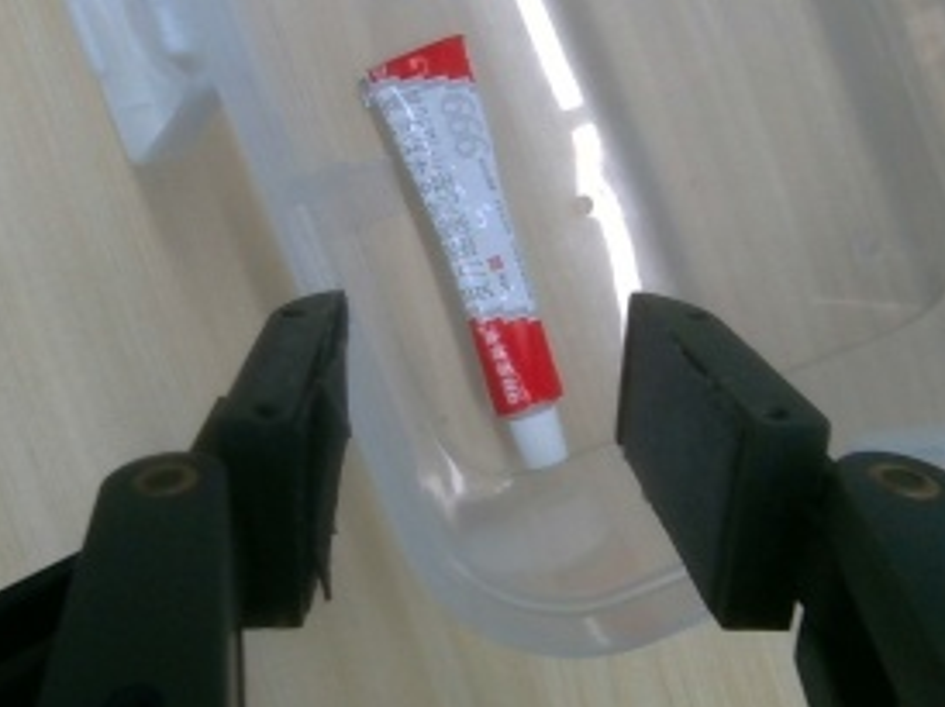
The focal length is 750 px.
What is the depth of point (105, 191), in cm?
23.6
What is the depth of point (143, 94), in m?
0.179
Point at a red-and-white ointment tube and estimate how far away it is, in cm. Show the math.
Location: (419, 84)
Opposite edges: (410, 52), (535, 469)
Apparent size = sqrt((535 - 410)^2 + (469 - 52)^2) = 435 px
True size: about 13.6 cm
Distance from the camera = focal length * true size / apparent size = 750 * 13.6 / 435 = 23.4 cm
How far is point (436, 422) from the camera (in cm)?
24.1
